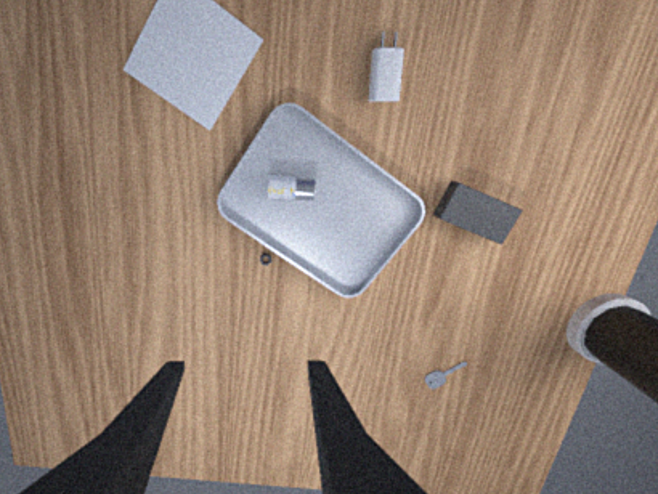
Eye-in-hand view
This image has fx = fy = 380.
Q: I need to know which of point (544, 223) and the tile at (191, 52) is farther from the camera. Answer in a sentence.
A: Between the tile at (191, 52) and point (544, 223), the one that lies farther from the camera is point (544, 223).
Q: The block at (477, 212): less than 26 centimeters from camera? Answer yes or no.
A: no
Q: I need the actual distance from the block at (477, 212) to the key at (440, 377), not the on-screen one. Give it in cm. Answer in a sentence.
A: The actual distance between the block at (477, 212) and the key at (440, 377) is close to 23 centimeters.
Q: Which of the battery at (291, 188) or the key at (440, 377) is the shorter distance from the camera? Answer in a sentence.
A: Of the key at (440, 377) and the battery at (291, 188), the one nearer the lens is the battery.
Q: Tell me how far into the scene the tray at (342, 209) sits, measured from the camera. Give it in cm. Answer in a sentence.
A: From the viewpoint of this photo, the tray at (342, 209) is 45 centimeters away.
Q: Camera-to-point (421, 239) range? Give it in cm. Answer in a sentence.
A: Looking through the camera, point (421, 239) is about 47 centimeters away.
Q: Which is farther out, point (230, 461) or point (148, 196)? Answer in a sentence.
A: In terms of distance to the camera, between point (230, 461) and point (148, 196) the larger belongs to point (230, 461).
